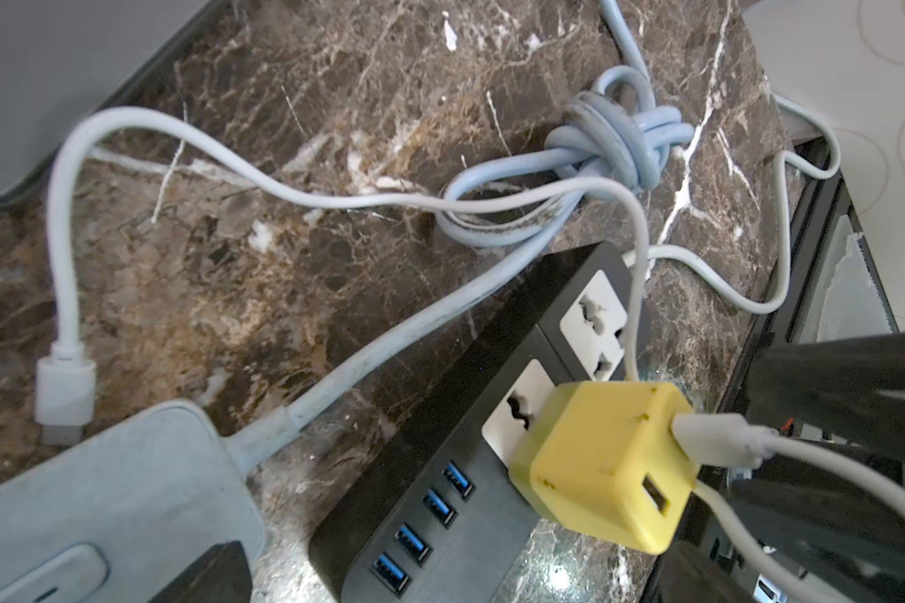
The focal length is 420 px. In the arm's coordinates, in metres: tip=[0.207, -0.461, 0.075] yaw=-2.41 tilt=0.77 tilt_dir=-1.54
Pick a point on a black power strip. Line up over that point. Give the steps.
Black power strip: pixel (415, 546)
Going straight down, the gripper lands at: (392, 524)
Error right in the picture: about 0.007 m
Error up in the picture: about -0.007 m
Picture right, in the arm's axes = (cos(yaw), sin(yaw)) = (cos(-2.41), sin(-2.41)) = (-0.744, -0.668)
Picture up, in the arm's axes = (-sin(yaw), cos(yaw)) = (0.668, -0.744)
Move = error right * picture right + error up * picture up = 0.007 * (-0.744, -0.668) + (-0.007) * (0.668, -0.744) = (-0.010, 0.001) m
New position = tip + move = (0.207, -0.461) + (-0.010, 0.001) = (0.197, -0.460) m
Length of the move = sqrt((-0.010)^2 + 0.001^2) = 0.010 m
Lined up already (within 0.02 m)? 0.010 < 0.02, so yes
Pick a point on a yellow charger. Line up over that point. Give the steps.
Yellow charger: pixel (604, 473)
Going straight down, the gripper lands at: (392, 524)
Error right in the picture: about 0.043 m
Error up in the picture: about 0.015 m
Picture right, in the arm's axes = (cos(yaw), sin(yaw)) = (cos(-2.41), sin(-2.41)) = (-0.744, -0.668)
Picture up, in the arm's axes = (-sin(yaw), cos(yaw)) = (0.668, -0.744)
Move = error right * picture right + error up * picture up = 0.043 * (-0.744, -0.668) + 0.015 * (0.668, -0.744) = (-0.022, -0.040) m
New position = tip + move = (0.207, -0.461) + (-0.022, -0.040) = (0.185, -0.501) m
Length of the move = sqrt((-0.022)^2 + (-0.040)^2) = 0.046 m
Lined up already (within 0.02 m)? 0.046 >= 0.02, so no
